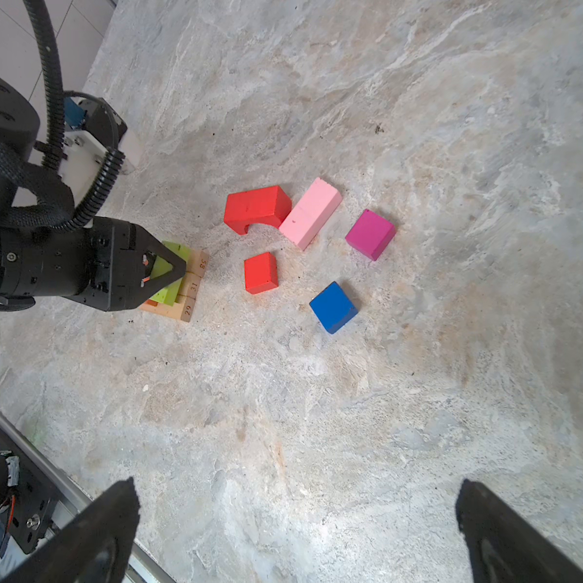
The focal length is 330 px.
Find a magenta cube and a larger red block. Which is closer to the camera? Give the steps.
Magenta cube: pixel (371, 233), depth ≈ 27.5 cm
Larger red block: pixel (265, 205), depth ≈ 31.4 cm
Depths: 27.5 < 31.4
Answer: magenta cube
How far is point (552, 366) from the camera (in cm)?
21.5
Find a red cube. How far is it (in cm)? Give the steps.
Pixel: (261, 280)
Opposite edges: (258, 255), (262, 291)
Size in the image = √((262 − 258)² + (291 − 255)²) = 36 px
Physical size ≈ 3.4 cm
Depth = focal length × physical size ÷ size in the image = 330 × 3.4 ÷ 36 = 31.2 cm
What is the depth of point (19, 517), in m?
0.398
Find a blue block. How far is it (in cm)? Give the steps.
Pixel: (333, 306)
Opposite edges: (320, 292), (345, 323)
Size in the image = √((345 − 320)² + (323 − 292)²) = 40 px
Physical size ≈ 3.2 cm
Depth = focal length × physical size ÷ size in the image = 330 × 3.2 ÷ 40 = 26.4 cm
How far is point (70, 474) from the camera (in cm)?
39.2
